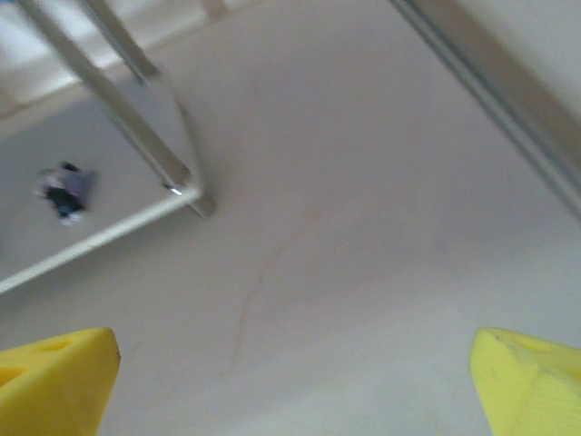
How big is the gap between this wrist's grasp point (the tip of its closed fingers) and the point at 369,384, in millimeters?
219

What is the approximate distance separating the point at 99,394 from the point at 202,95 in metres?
0.441

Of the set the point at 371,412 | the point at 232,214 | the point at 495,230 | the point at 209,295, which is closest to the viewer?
the point at 371,412

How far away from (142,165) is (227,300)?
0.512ft

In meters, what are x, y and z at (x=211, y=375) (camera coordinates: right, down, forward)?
(-0.069, 0.139, 0.313)

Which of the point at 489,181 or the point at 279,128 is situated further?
the point at 279,128

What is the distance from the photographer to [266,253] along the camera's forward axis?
351 mm

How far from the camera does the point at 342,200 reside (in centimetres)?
35.5

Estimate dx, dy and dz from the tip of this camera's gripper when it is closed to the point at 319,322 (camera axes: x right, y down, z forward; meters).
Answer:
(0.025, 0.058, 0.216)

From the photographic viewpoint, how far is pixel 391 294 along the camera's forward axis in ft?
1.002

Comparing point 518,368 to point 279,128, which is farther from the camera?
point 279,128

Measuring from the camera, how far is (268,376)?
301 millimetres

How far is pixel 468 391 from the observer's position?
0.860 ft

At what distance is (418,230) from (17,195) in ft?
1.353

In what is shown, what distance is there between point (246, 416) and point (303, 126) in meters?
0.296

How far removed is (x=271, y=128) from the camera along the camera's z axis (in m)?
0.418

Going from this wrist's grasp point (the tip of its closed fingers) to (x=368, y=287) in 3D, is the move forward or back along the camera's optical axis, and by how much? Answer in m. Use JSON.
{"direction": "forward", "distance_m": 0.219}

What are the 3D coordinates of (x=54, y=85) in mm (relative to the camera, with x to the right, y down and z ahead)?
(-370, -209, 559)

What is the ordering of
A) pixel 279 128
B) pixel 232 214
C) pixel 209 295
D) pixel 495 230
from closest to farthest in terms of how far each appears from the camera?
1. pixel 495 230
2. pixel 209 295
3. pixel 232 214
4. pixel 279 128

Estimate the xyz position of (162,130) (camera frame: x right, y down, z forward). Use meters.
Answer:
(-0.130, -0.090, 0.366)

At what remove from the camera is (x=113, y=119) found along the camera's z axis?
0.839ft

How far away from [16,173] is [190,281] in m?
0.236

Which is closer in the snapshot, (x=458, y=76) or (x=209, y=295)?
(x=209, y=295)

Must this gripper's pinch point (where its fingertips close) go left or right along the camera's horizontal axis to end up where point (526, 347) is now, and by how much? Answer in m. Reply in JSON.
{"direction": "right", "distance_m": 0.051}

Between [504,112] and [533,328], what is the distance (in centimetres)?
21.2

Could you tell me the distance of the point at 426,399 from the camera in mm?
267

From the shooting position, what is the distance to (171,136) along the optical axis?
0.359 m
